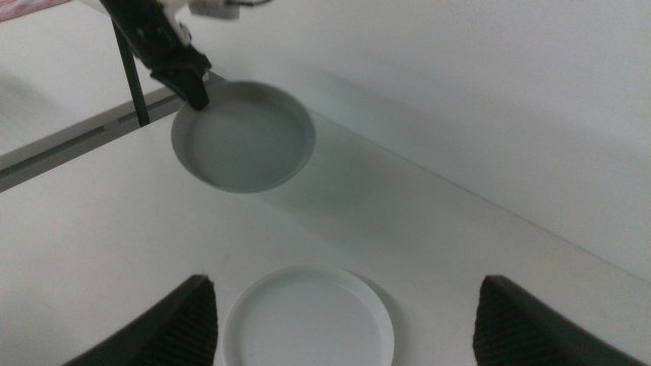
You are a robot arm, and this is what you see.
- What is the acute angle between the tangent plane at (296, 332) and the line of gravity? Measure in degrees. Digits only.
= 90
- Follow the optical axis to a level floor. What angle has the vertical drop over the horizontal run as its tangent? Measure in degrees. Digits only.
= 41
